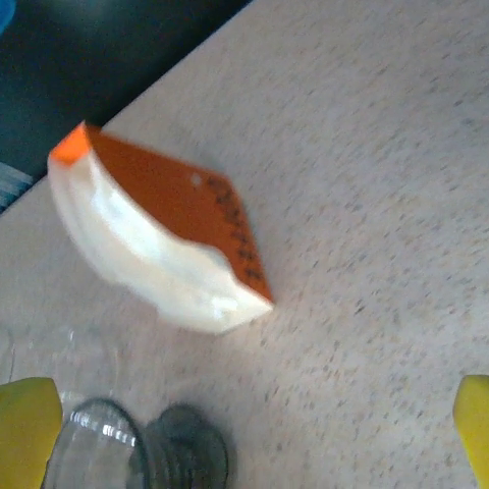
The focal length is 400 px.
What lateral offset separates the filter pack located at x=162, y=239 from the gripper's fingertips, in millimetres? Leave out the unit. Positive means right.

-54

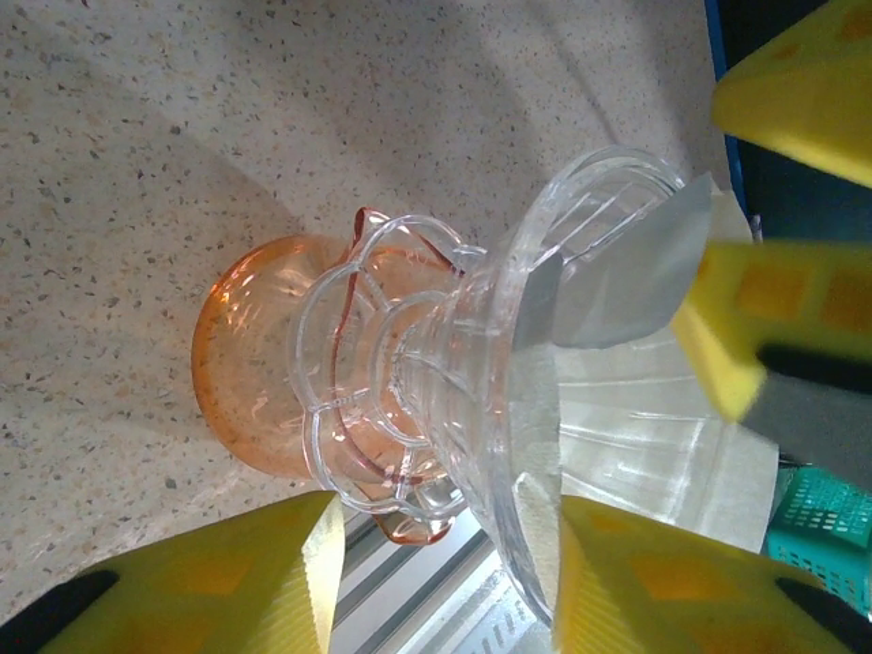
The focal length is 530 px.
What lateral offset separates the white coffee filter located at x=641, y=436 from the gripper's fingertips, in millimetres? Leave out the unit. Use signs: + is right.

+53

